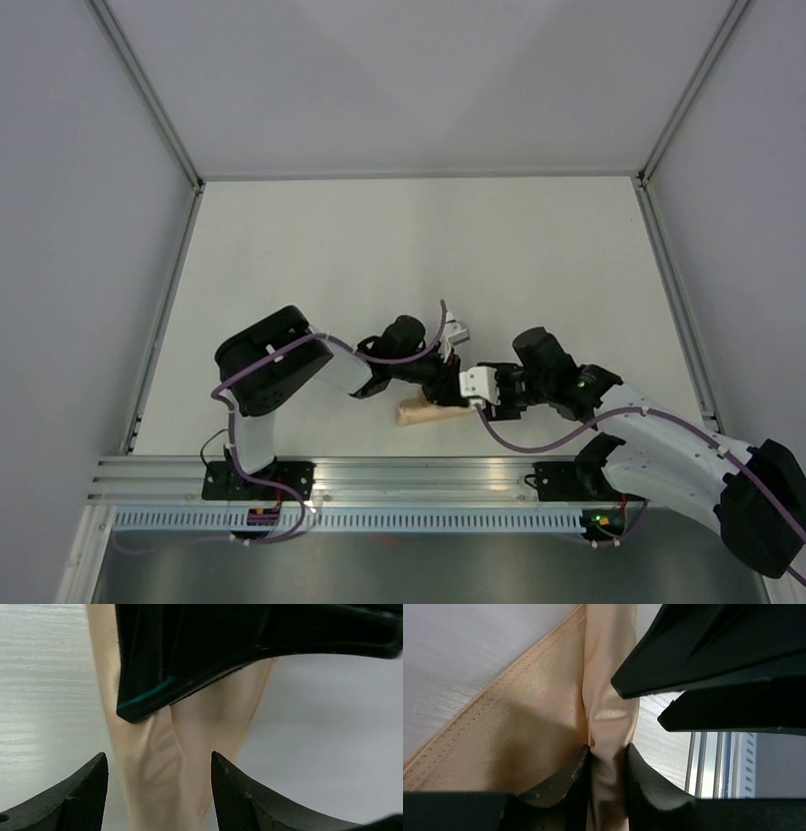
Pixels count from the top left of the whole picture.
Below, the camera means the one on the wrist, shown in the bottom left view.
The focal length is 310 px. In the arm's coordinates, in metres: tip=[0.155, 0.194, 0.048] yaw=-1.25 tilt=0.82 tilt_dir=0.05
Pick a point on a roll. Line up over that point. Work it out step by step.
Roll: pixel (163, 787)
Where the gripper would land: (151, 754)
Error right in the image ≈ 0.009 m
Error up in the image ≈ -0.020 m
Image right, in the arm's axes = (cos(yaw), sin(yaw)) = (cos(-1.25), sin(-1.25)) = (0.315, -0.949)
Image up, in the arm's axes = (-sin(yaw), cos(yaw)) = (0.949, 0.315)
Move = error right · image right + error up · image up = 0.009 · (0.315, -0.949) + (-0.020) · (0.949, 0.315) = (-0.016, -0.015) m
Goal = tip + move = (0.155, 0.194) + (-0.016, -0.015) = (0.139, 0.179) m
Length of the move = √((-0.016)² + (-0.015)²) = 0.022 m
Lined up to begin with (within 0.02 m)? 0.022 ≥ 0.02, so no
